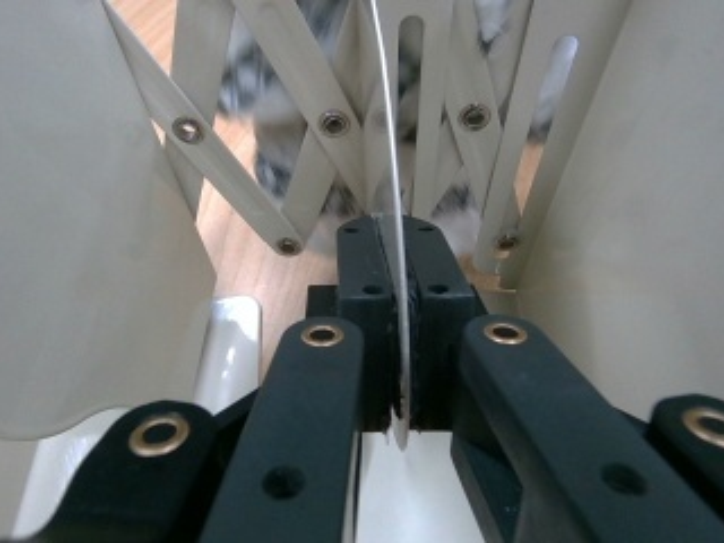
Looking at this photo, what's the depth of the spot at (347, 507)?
Roughly 5.0 centimetres.
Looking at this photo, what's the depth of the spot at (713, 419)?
Roughly 6.3 centimetres.
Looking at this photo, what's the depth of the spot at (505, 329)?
Roughly 8.0 centimetres.
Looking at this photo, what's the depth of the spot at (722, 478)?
Roughly 5.4 centimetres.
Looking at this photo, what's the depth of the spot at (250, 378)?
Roughly 20.0 centimetres.
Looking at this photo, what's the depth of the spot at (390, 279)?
Roughly 9.7 centimetres.
